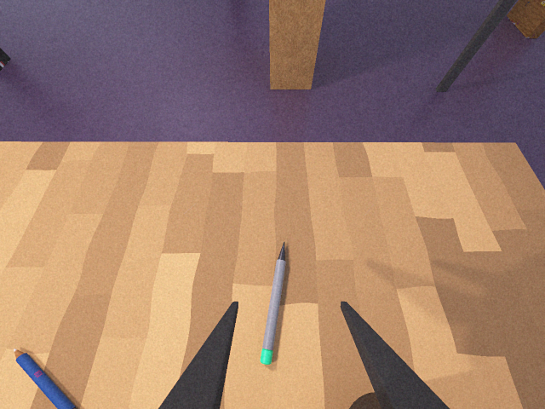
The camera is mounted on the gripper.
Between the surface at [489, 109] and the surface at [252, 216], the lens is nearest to the surface at [252, 216].
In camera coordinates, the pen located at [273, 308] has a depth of 8 inches.
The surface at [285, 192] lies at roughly 11 inches from the camera.
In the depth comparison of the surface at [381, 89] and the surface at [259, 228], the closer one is the surface at [259, 228].
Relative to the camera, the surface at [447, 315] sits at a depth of 8 inches.
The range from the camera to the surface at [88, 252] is 9 inches.
